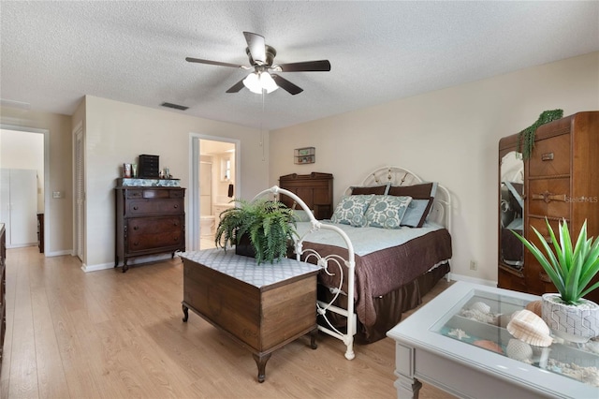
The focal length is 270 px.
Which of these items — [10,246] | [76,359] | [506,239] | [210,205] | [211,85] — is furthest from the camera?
[210,205]

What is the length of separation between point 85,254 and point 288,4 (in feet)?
13.5

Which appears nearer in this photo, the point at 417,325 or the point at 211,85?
the point at 417,325

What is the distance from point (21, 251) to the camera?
5020 mm

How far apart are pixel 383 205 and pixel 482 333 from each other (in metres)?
2.24

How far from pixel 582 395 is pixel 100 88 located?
467cm

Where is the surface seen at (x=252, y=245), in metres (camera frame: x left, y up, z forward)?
(0.36, -0.35, 2.05)

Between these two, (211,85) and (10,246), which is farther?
(10,246)

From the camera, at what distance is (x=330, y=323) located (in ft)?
6.72

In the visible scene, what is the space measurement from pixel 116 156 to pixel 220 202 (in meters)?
3.84

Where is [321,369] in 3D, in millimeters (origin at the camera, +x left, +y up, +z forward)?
(-141, -1085, 1736)

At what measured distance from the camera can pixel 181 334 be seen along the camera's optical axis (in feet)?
7.02

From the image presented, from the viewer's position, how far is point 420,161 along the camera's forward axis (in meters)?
3.67

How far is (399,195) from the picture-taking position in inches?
141

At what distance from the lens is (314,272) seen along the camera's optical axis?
1.88 metres

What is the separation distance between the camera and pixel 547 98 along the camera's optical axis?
9.09 feet

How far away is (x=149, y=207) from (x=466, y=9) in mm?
4223

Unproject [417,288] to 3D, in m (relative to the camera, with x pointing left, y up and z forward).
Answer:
(-1.12, -0.85, 2.57)

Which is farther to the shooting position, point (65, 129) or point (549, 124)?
point (65, 129)

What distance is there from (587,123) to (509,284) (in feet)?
4.73

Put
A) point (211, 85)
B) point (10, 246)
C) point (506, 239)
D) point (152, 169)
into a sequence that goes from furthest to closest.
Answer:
point (10, 246) → point (152, 169) → point (211, 85) → point (506, 239)

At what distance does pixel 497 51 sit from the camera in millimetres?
2518

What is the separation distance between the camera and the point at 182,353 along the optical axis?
6.22 feet
